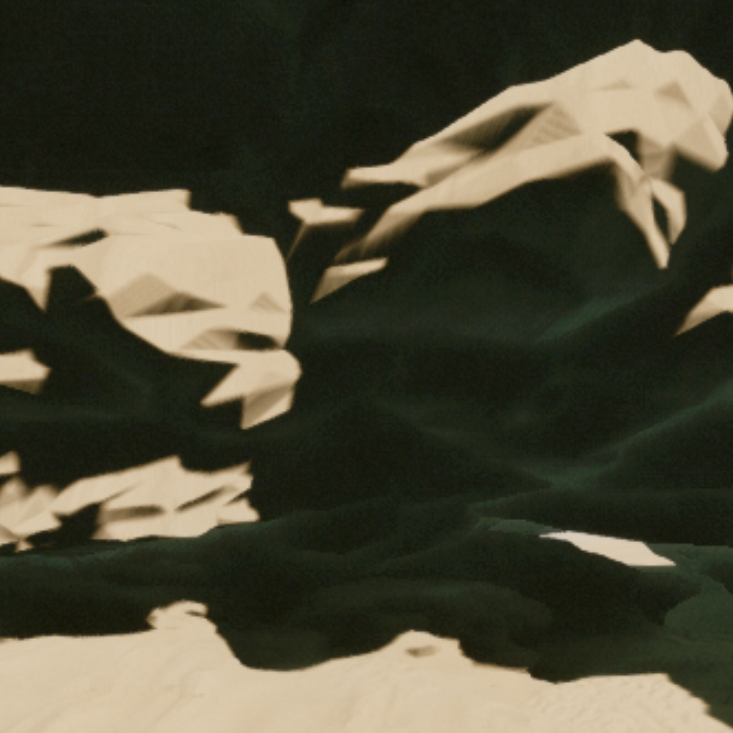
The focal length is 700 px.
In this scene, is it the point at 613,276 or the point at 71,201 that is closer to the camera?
the point at 613,276

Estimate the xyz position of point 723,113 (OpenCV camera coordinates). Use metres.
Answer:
(5.62, -3.94, 11.41)

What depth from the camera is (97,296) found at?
36.5 feet

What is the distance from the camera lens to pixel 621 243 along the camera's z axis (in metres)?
11.4

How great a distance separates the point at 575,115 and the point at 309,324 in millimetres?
6221

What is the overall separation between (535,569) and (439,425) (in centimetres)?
594

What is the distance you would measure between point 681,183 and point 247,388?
26.0ft

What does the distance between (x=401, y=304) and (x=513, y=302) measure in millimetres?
2054

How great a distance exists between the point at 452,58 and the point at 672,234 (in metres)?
5.02

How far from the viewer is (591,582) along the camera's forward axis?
18.3 meters

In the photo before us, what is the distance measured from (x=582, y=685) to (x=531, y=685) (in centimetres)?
104

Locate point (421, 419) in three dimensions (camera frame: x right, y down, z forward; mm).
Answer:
(1253, 1243, 15843)

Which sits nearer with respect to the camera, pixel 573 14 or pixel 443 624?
pixel 573 14

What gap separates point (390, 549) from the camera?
57.9ft

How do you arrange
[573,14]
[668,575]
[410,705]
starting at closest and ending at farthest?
1. [410,705]
2. [573,14]
3. [668,575]

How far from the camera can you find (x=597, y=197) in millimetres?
10427

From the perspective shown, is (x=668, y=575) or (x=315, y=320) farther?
(x=668, y=575)

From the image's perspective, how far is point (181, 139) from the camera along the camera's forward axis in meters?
15.8

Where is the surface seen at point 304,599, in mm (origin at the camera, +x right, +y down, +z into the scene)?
(-1418, 5448, 15952)

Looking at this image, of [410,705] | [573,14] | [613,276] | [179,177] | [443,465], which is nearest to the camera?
[410,705]

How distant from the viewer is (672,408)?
14137mm

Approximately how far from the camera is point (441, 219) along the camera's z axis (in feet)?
37.2

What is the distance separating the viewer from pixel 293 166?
14.5m
